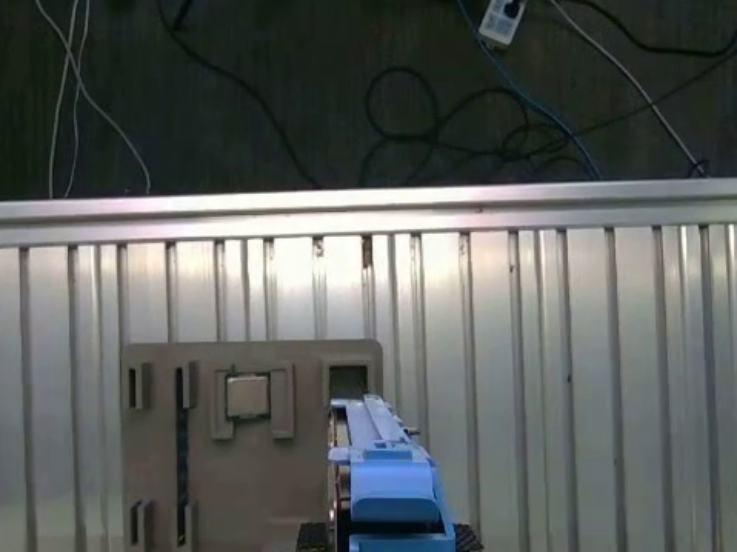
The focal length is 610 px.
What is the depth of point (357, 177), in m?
1.340
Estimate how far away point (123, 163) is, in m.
1.340
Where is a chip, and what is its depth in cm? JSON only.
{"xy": [248, 397], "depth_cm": 47.7}
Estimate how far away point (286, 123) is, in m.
1.340
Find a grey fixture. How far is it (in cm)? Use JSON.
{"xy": [162, 463], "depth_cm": 48.4}
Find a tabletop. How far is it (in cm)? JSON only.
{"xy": [623, 402], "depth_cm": 49.9}
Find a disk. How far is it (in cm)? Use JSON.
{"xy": [379, 458], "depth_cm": 13.5}
